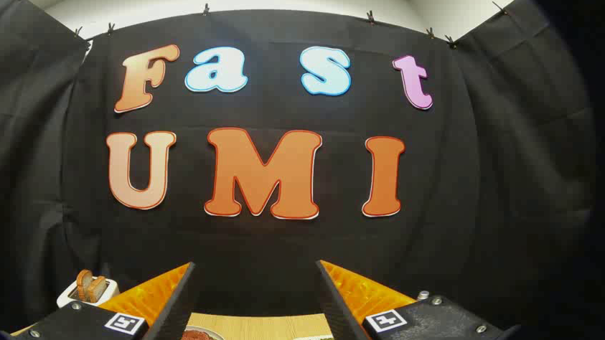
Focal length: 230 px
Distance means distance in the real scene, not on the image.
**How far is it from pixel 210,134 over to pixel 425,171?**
approx 29.6 inches

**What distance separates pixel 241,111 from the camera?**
It's about 27.9 inches away.

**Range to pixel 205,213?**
Roughly 27.0 inches from the viewpoint.

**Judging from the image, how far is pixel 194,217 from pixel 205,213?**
1.6 inches

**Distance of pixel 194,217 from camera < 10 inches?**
No

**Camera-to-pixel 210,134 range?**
The camera is 27.2 inches from pixel 210,134.

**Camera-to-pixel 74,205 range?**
23.1 inches.

